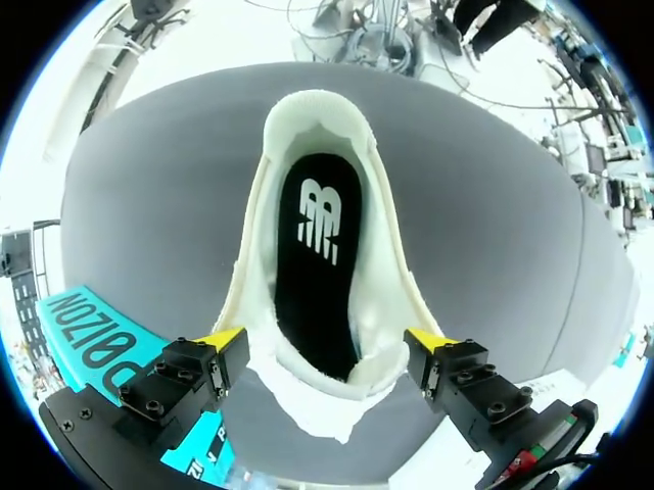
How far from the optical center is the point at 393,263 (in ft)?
0.374

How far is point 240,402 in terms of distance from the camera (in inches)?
8.75

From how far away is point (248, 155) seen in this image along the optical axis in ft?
0.623

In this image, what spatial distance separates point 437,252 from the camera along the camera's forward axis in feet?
0.624

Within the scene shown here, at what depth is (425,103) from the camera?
175 mm

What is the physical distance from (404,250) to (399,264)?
3.41 inches

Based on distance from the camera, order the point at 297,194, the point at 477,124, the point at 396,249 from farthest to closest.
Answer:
the point at 477,124, the point at 297,194, the point at 396,249

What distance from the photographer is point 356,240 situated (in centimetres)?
15.2

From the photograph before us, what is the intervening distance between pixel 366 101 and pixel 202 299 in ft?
0.898

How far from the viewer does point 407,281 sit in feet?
0.366

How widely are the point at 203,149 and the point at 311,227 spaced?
6.35 inches

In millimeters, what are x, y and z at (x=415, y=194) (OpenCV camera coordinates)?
(83, -53, 186)

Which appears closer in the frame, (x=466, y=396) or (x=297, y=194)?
(x=466, y=396)

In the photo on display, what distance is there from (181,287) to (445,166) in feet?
1.036

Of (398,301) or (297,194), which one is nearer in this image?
(398,301)

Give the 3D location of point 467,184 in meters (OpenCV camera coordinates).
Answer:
(0.145, -0.068, 0.182)

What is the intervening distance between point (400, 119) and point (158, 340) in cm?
40.1

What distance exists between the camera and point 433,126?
0.177 m

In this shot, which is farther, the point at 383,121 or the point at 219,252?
the point at 219,252

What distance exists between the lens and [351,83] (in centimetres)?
17.7

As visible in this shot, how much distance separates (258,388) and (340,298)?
175 mm

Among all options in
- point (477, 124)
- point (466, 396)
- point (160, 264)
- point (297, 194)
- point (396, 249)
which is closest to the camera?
point (466, 396)

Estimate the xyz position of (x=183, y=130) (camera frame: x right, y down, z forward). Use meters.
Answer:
(-0.175, -0.147, 0.189)
